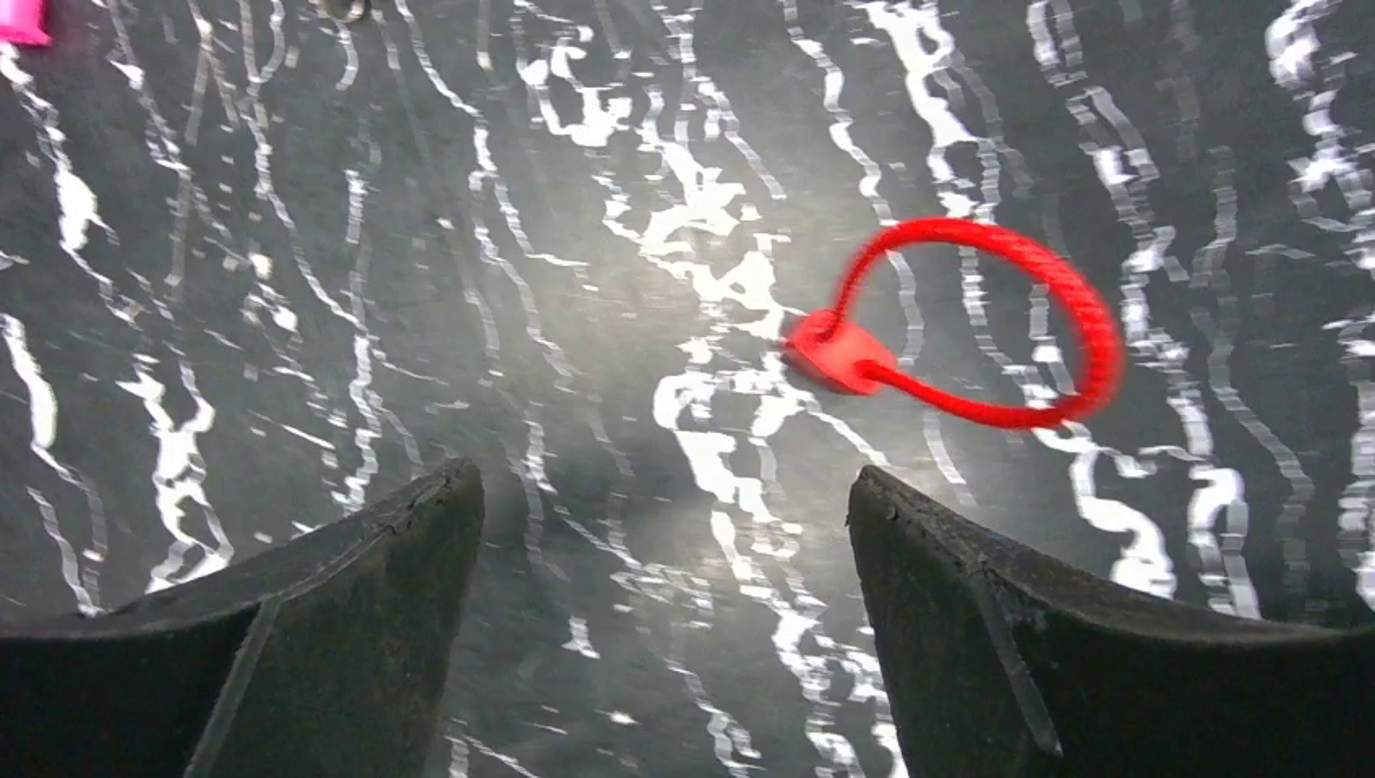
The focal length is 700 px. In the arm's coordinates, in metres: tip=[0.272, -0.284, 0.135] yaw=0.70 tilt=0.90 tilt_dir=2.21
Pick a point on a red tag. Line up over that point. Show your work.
Red tag: pixel (832, 355)
Going straight down, the gripper lands at: (645, 450)
Error right in the image ~ 0.063 m
Error up in the image ~ 0.033 m
Image right, in the arm's axes = (cos(yaw), sin(yaw)) = (cos(0.70), sin(0.70)) = (0.765, 0.644)
Image up, in the arm's axes = (-sin(yaw), cos(yaw)) = (-0.644, 0.765)
Move = error right * image right + error up * image up = 0.063 * (0.765, 0.644) + 0.033 * (-0.644, 0.765) = (0.027, 0.066) m
Target = tip + move = (0.272, -0.284) + (0.027, 0.066) = (0.299, -0.218) m
Distance to move = sqrt(0.027**2 + 0.066**2) = 0.071 m
Lined up before the move (within 0.02 m)? 0.071 >= 0.02, so no
